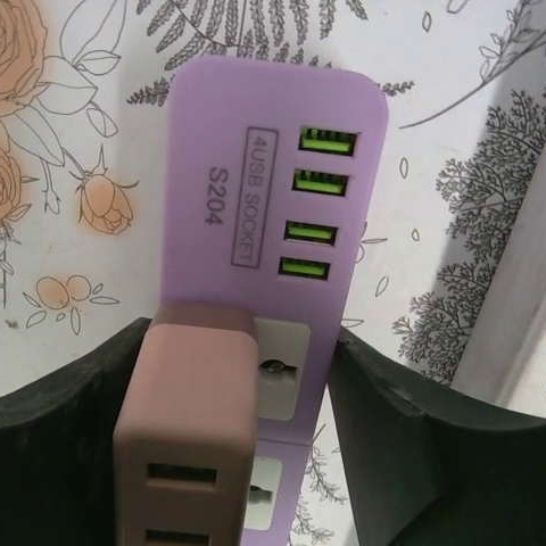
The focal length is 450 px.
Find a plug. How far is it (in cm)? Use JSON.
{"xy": [189, 421], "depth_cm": 7.9}
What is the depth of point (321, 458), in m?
0.177
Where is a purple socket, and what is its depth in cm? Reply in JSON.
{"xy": [263, 148], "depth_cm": 10.0}
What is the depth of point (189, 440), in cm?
7.7
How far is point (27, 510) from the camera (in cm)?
6.5
